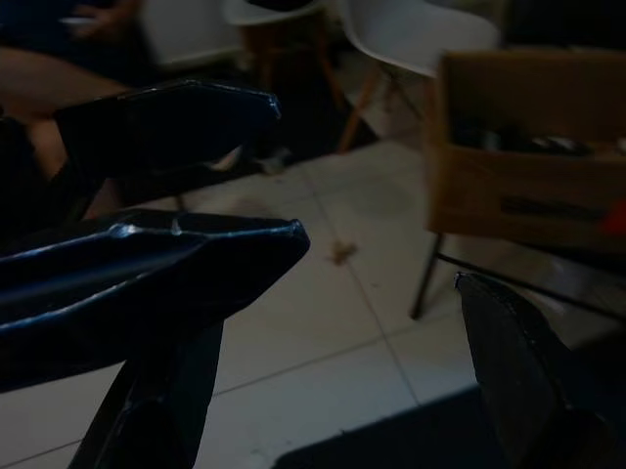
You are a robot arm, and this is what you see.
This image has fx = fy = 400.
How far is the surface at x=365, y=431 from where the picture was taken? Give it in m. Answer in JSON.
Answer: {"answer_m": 0.79}
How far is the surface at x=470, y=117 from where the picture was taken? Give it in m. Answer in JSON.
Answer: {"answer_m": 0.82}
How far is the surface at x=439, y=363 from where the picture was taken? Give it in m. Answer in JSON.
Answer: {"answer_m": 0.86}
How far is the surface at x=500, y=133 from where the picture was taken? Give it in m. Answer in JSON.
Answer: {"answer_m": 0.81}
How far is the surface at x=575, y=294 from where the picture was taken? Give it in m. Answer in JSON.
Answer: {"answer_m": 0.93}
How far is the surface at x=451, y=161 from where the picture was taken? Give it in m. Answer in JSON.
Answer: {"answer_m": 0.53}
